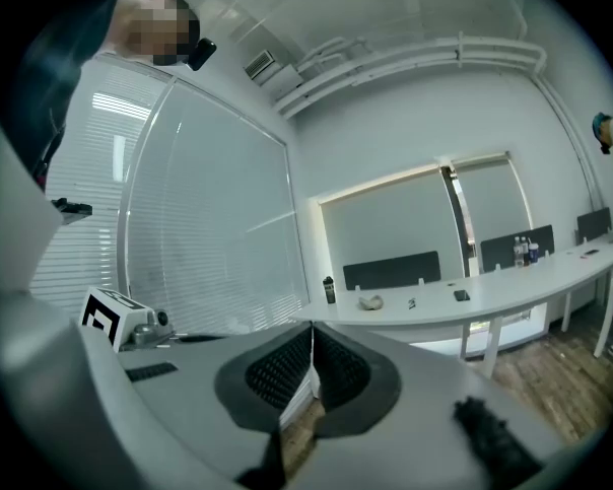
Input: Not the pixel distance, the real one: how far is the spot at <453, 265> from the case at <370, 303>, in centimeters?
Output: 89.6 cm
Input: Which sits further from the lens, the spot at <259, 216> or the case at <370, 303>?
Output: the spot at <259, 216>
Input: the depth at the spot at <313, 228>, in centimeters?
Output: 155.2 cm
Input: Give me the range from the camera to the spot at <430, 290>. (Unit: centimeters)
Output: 83.2 cm
